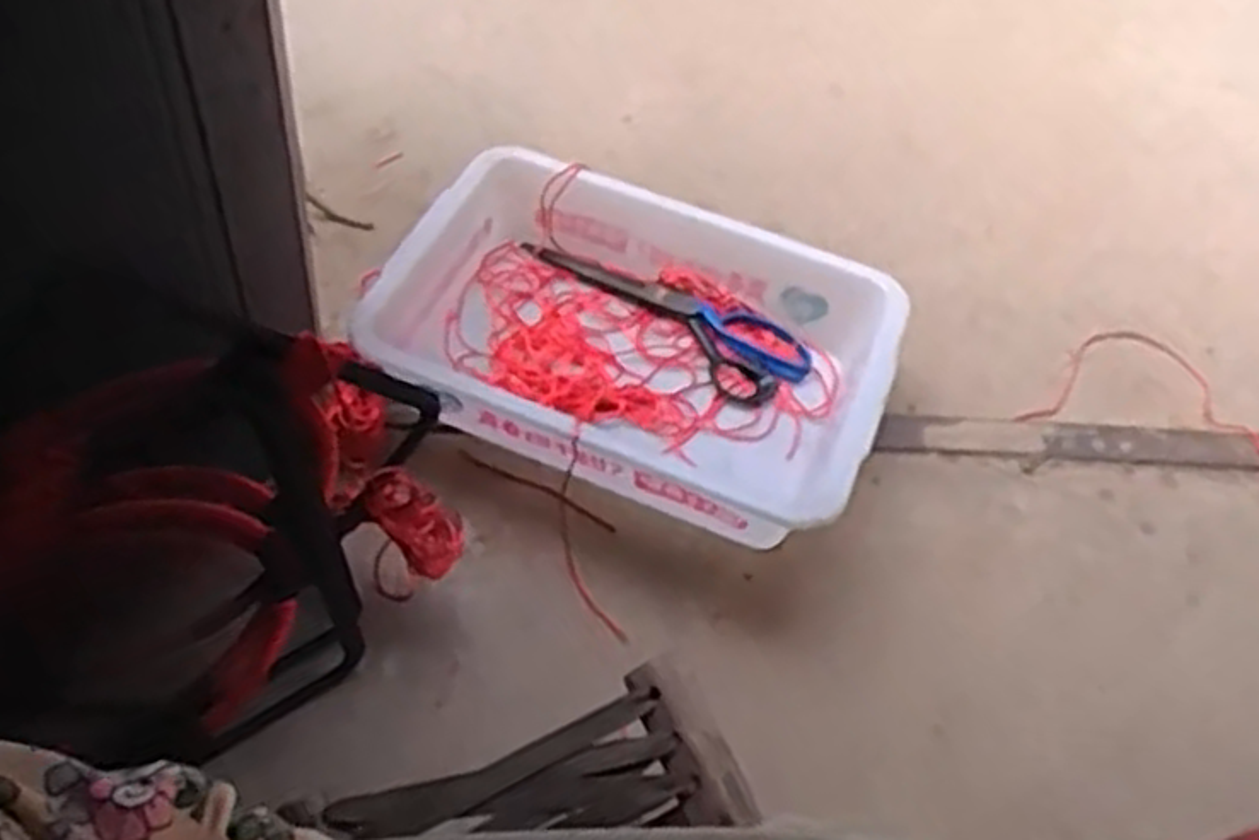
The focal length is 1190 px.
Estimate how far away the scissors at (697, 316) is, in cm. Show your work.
Opposite edges: (534, 244), (754, 407)
Real size parallel to the image plane ≈ 25.6 cm
Apparent size = √((754 - 534)² + (407 - 244)²) = 274 px
Depth = focal length × real size / apparent size = 1190 × 25.6 / 274 = 111.2 cm
